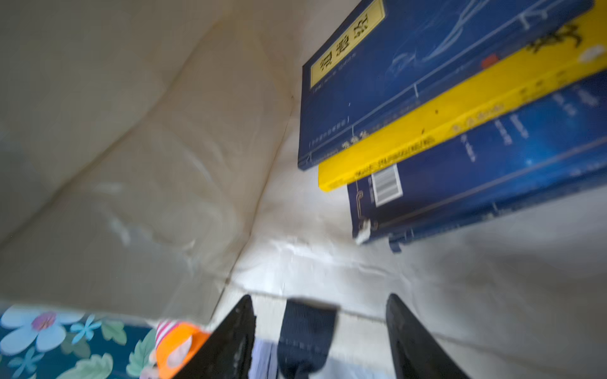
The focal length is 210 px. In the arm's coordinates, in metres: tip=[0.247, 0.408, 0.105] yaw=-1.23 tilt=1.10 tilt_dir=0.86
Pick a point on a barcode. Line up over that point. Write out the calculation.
Barcode: pixel (386, 180)
Where the gripper would land: (400, 300)
Gap right in the image ≈ 0.011 m, ignoring height (the point only appears left of the landing spot because of the viewpoint)
Gap up in the image ≈ 0.078 m
Image right, in the arm's axes = (cos(yaw), sin(yaw)) = (cos(-1.23), sin(-1.23)) = (0.334, -0.942)
Image up, in the arm's axes = (-sin(yaw), cos(yaw)) = (0.942, 0.334)
Move = gap right × image right + gap up × image up = 0.011 × (0.334, -0.942) + 0.078 × (0.942, 0.334) = (0.077, 0.016) m
Goal = tip + move = (0.247, 0.408) + (0.077, 0.016) = (0.324, 0.424) m
Length of the move = √(0.077² + 0.016²) = 0.079 m
Lined up already (within 0.02 m)? 0.079 ≥ 0.02, so no
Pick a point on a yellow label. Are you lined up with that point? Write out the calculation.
Yellow label: pixel (371, 16)
Where the gripper would land: (400, 300)
Gap right in the image ≈ 0.032 m, ignoring height (the point only appears left of the landing spot because of the viewpoint)
Gap up in the image ≈ 0.207 m
Image right, in the arm's axes = (cos(yaw), sin(yaw)) = (cos(-1.23), sin(-1.23)) = (0.334, -0.942)
Image up, in the arm's axes = (-sin(yaw), cos(yaw)) = (0.942, 0.334)
Move = gap right × image right + gap up × image up = 0.032 × (0.334, -0.942) + 0.207 × (0.942, 0.334) = (0.206, 0.039) m
Goal = tip + move = (0.247, 0.408) + (0.206, 0.039) = (0.453, 0.447) m
Length of the move = √(0.206² + 0.039²) = 0.210 m
Lined up (within 0.02 m)? 0.210 ≥ 0.02, so no
